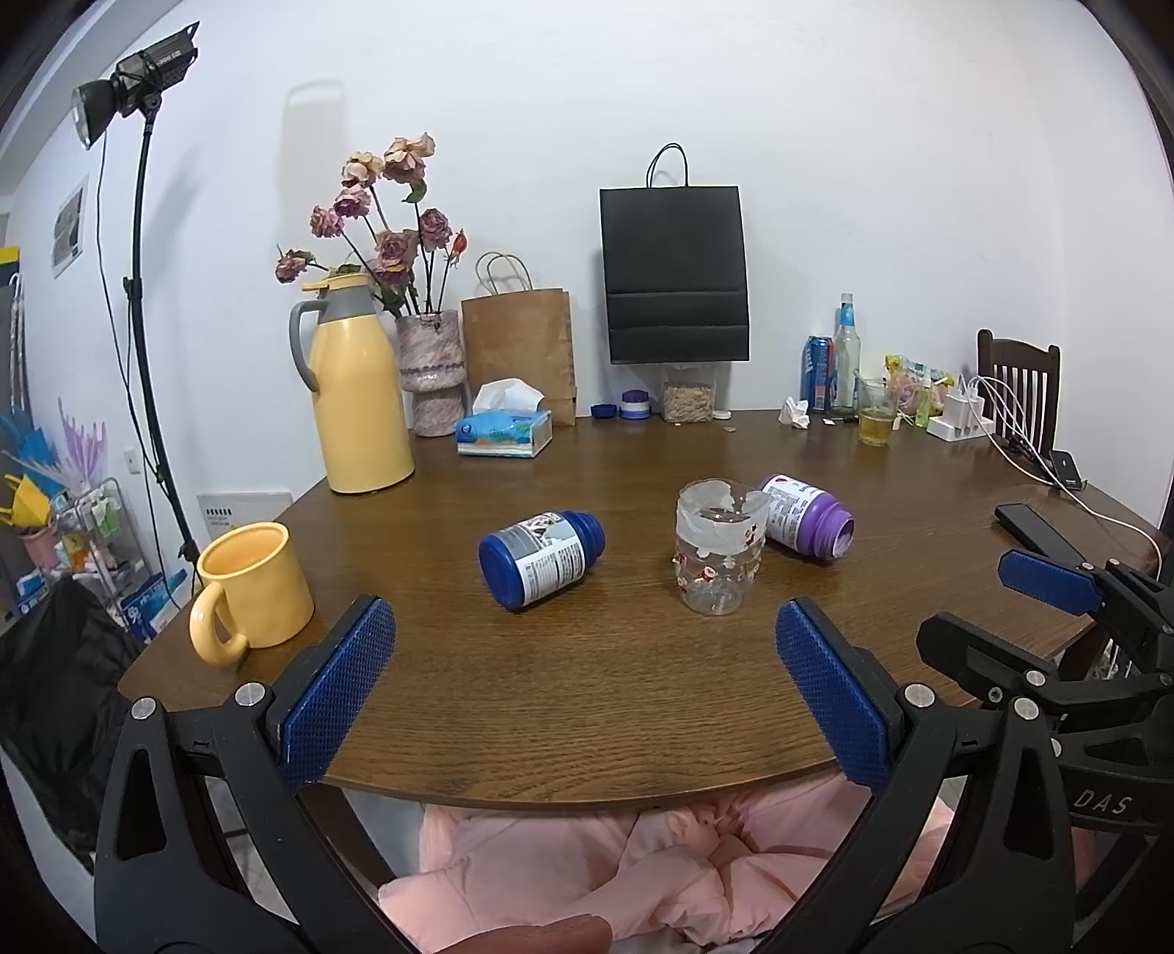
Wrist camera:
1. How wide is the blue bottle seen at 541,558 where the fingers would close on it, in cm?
6.3 cm
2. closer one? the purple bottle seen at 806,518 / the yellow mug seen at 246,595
The yellow mug
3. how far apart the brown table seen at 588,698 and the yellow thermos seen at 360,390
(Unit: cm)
48.8 cm
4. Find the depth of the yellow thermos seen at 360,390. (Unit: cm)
55.2 cm
